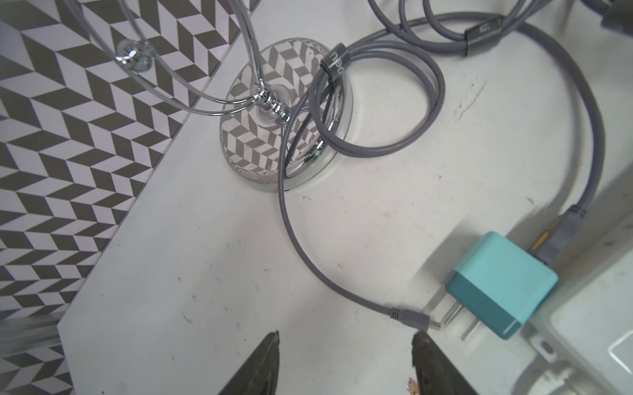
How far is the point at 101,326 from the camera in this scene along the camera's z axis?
30.5cm

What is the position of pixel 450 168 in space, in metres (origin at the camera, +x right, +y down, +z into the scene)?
(0.089, -0.033, 0.173)

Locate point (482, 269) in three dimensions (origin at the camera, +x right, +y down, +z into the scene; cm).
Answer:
(8.6, 3.2, 13.2)

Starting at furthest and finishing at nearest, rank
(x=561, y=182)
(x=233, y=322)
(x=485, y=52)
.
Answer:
1. (x=233, y=322)
2. (x=485, y=52)
3. (x=561, y=182)

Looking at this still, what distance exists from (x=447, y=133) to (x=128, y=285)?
1.371 feet

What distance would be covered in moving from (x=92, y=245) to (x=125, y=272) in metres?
0.081

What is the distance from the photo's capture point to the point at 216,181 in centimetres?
27.0

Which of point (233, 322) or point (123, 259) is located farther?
point (123, 259)

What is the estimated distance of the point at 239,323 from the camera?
222mm

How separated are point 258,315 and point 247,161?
0.147m

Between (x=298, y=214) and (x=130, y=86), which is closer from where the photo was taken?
(x=298, y=214)

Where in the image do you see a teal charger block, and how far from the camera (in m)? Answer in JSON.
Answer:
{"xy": [500, 284], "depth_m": 0.128}

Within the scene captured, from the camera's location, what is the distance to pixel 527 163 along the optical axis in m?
0.155

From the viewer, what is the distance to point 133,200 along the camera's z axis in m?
0.333

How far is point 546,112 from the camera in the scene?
15.6cm

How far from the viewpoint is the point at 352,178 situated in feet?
0.663

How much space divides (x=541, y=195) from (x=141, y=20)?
40.2cm

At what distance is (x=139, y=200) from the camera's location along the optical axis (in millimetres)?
324
